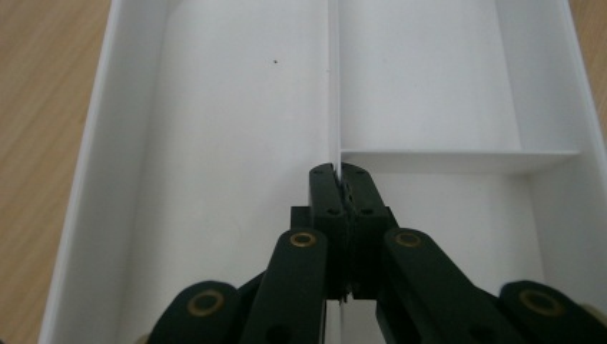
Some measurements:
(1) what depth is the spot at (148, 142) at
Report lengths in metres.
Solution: That's 0.197 metres.
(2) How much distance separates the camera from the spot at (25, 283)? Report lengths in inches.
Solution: 9.2 inches.
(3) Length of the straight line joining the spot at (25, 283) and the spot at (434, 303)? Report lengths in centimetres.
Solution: That's roughly 29.9 centimetres.
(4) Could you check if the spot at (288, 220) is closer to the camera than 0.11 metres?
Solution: no
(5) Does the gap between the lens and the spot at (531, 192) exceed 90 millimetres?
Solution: yes
